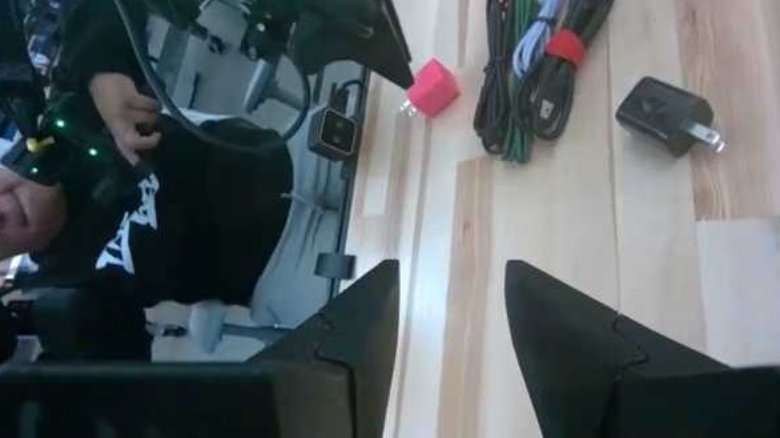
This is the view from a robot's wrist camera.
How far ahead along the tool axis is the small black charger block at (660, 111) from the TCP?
158 millimeters
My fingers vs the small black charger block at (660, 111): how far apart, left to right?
right: 133 millimeters
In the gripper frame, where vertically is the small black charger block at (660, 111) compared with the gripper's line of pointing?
up: 17 millimeters
